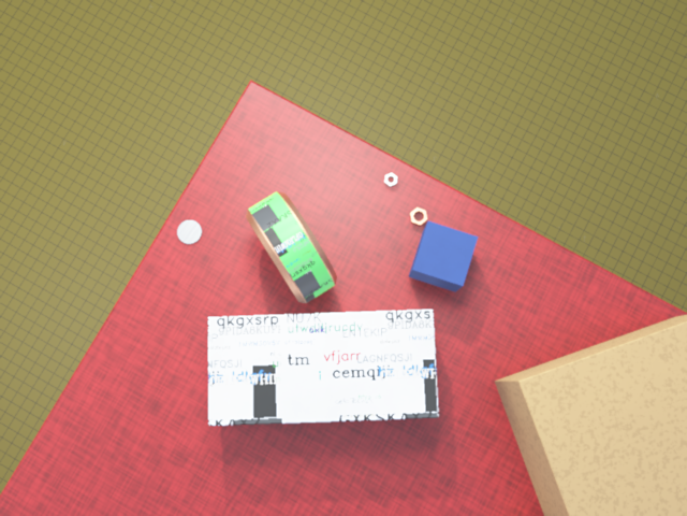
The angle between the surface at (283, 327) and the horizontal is 0 degrees.
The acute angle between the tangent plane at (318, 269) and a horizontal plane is 45 degrees.
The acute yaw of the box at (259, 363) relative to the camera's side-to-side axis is 2 degrees.
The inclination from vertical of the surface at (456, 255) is 90 degrees.
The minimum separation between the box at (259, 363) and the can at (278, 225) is 0.9 cm.
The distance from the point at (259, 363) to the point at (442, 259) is 16.1 cm.
